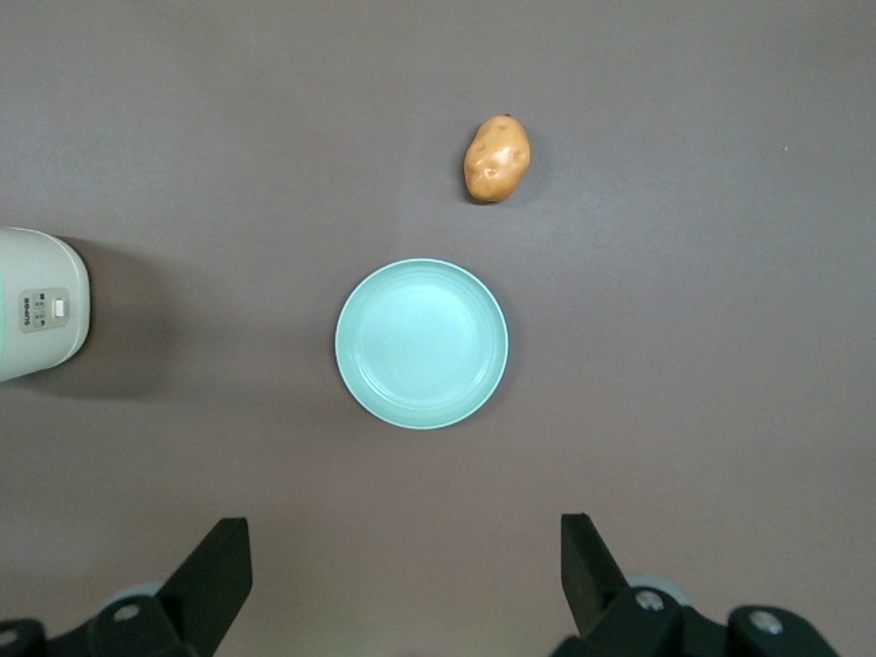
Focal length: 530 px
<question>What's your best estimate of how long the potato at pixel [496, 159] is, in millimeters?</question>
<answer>92</answer>
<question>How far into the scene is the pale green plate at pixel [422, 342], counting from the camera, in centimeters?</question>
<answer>61.8</answer>
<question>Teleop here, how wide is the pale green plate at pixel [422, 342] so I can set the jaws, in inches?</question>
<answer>7.8</answer>
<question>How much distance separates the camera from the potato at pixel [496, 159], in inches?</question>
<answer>21.8</answer>
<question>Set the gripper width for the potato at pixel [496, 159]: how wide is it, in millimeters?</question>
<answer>64</answer>
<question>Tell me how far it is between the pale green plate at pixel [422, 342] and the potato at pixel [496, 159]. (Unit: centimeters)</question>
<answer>22.0</answer>
